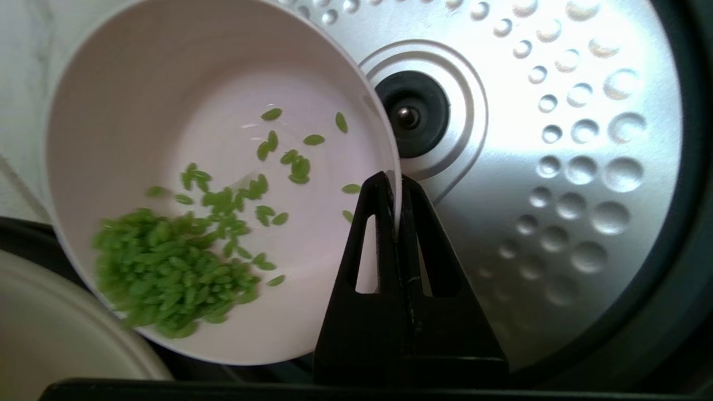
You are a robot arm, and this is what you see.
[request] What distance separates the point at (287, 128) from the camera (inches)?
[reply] Around 6.4in.
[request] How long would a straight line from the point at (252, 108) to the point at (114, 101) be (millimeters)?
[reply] The distance is about 54mm.
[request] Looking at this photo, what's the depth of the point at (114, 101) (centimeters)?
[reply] That's 14.3cm.
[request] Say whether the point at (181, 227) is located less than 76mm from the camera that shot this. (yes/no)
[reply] No.
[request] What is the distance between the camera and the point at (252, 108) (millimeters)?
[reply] The camera is 162mm from the point at (252, 108).
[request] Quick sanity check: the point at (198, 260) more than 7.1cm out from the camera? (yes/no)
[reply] Yes.
